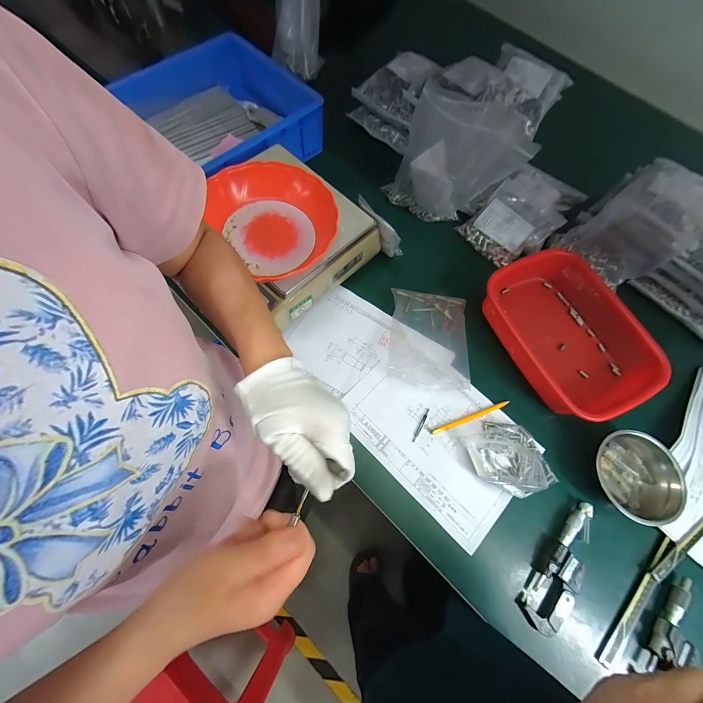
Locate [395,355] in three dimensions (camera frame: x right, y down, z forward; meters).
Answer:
(0.080, 0.006, 0.544)

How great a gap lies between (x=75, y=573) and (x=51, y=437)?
7.7cm

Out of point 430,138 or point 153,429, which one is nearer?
point 153,429

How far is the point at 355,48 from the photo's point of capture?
80.5 centimetres

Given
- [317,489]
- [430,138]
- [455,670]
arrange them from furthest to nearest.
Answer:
[430,138]
[455,670]
[317,489]

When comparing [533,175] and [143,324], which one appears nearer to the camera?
[143,324]

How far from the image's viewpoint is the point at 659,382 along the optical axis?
458mm

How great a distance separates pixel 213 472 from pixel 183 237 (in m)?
0.197

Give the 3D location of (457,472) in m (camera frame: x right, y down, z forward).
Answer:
(0.169, 0.192, 0.481)

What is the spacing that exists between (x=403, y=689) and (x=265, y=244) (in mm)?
643

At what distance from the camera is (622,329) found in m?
0.525

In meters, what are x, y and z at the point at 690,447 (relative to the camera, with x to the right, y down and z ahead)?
(0.529, 0.149, 0.473)

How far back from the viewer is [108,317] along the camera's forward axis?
6.31 inches

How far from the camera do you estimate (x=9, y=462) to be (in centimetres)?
13.5

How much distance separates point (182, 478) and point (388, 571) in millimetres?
959

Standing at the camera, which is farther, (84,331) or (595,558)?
(595,558)

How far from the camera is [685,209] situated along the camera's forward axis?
1.657 ft

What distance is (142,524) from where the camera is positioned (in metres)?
0.202

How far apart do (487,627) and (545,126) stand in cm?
112.8

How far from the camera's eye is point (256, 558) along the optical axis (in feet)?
0.633

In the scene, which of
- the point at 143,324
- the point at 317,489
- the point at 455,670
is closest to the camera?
the point at 143,324

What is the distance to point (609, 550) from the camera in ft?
1.476

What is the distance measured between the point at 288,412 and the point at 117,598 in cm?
26.8
